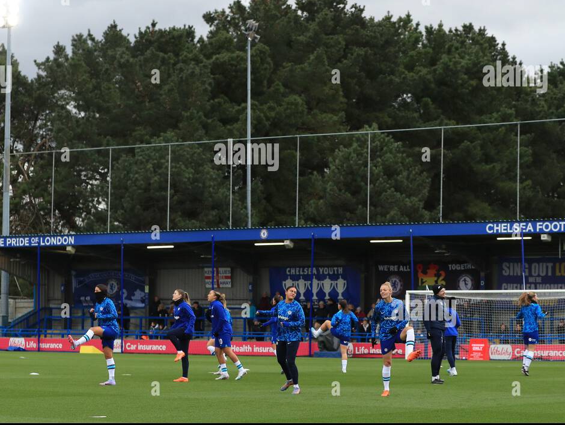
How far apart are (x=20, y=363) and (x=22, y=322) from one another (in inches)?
899

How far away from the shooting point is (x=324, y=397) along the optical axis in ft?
64.8

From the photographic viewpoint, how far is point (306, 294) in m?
51.5

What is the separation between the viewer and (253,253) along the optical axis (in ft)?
172

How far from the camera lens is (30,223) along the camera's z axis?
79123 millimetres

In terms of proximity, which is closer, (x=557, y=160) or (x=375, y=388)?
(x=375, y=388)

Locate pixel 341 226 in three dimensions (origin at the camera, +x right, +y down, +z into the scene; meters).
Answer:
(2.26, 0.52, 45.18)

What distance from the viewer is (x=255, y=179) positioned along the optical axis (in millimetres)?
67957

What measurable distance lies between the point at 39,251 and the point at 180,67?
21.0 metres

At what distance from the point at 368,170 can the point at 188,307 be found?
105ft

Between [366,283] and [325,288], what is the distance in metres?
1.88

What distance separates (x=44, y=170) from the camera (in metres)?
76.0

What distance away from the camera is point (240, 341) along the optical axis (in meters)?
44.9

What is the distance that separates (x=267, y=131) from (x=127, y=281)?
1649cm

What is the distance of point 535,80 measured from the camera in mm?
76158

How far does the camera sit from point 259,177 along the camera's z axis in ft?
225

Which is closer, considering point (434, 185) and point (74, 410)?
point (74, 410)

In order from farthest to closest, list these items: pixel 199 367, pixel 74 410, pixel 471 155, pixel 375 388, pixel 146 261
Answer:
pixel 471 155
pixel 146 261
pixel 199 367
pixel 375 388
pixel 74 410

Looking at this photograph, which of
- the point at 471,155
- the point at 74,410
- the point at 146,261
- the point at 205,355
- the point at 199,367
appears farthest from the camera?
the point at 471,155

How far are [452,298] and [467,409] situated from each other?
8.41m

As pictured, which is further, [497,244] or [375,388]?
[497,244]

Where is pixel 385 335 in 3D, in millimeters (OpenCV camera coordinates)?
(1709, 2038, 19696)

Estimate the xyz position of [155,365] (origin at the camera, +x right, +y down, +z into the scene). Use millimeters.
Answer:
(-3513, 4246, 32773)
